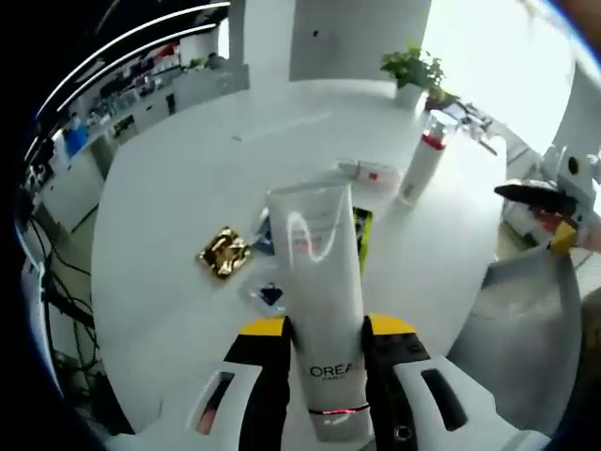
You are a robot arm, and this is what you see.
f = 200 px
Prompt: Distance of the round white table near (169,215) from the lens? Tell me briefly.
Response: From the lens, the round white table near (169,215) is about 272 mm away.

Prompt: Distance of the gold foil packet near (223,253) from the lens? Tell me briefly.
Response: From the lens, the gold foil packet near (223,253) is about 236 mm away.

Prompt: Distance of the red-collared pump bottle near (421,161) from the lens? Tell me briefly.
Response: From the lens, the red-collared pump bottle near (421,161) is about 255 mm away.

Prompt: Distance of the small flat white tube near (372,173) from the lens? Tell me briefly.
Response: From the lens, the small flat white tube near (372,173) is about 337 mm away.

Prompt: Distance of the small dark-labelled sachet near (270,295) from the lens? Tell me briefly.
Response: From the lens, the small dark-labelled sachet near (270,295) is about 214 mm away.

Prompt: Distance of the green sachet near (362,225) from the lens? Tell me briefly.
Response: From the lens, the green sachet near (362,225) is about 285 mm away.

